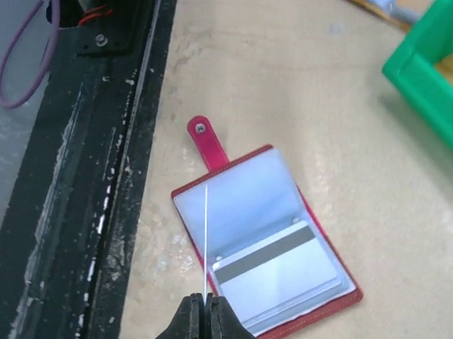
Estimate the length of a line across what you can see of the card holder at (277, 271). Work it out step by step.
Physical size ≈ 19.8 cm
Opposite edges: (189, 125), (306, 324)
Apparent size = sqrt((306 - 189)^2 + (324 - 125)^2) = 231 px
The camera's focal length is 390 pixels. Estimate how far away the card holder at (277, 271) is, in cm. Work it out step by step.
Distance = focal length * physical size / apparent size = 390 * 19.8 / 231 = 33.4 cm
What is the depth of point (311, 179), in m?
0.34
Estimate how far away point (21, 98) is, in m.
0.46
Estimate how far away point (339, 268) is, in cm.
29.9
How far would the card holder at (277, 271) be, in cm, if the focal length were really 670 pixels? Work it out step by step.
Distance = focal length * physical size / apparent size = 670 * 19.8 / 231 = 57.4 cm
